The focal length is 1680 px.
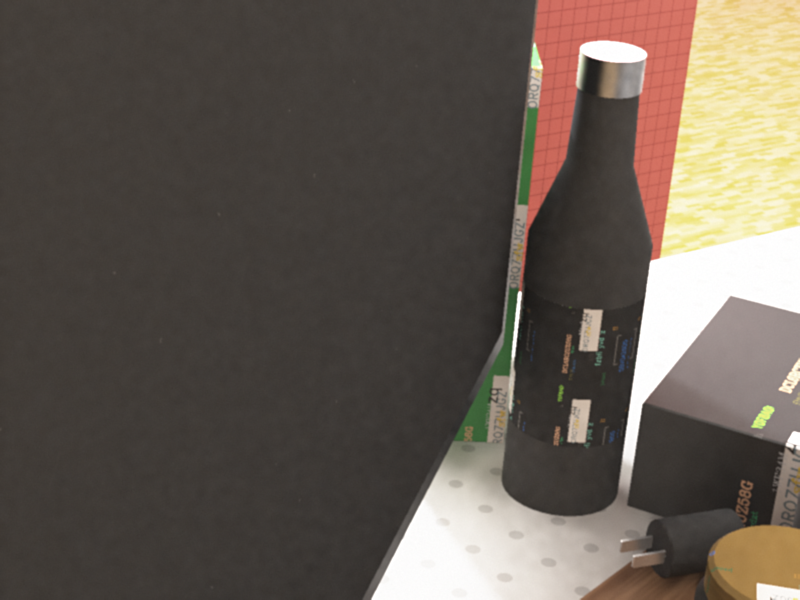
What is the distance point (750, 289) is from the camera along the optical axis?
1092 millimetres

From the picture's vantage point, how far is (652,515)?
0.842 metres

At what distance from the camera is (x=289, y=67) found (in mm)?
426

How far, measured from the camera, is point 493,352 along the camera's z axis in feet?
2.681

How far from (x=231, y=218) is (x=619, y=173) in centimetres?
39.7

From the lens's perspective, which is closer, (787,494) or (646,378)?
(787,494)

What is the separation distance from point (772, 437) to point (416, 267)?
264 mm

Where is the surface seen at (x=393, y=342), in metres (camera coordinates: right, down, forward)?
(-0.002, 0.015, 0.598)

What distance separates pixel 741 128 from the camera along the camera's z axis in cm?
335.4

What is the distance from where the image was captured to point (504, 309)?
32.53 inches

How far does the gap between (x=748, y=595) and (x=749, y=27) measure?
3.539 meters

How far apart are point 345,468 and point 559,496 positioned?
29.0 cm

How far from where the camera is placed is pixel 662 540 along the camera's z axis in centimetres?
78.6

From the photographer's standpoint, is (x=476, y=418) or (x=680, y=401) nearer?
(x=680, y=401)

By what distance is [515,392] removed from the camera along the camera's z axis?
0.829 metres

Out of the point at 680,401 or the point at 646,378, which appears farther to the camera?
the point at 646,378

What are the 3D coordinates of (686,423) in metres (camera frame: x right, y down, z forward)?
(0.139, 0.060, 0.814)

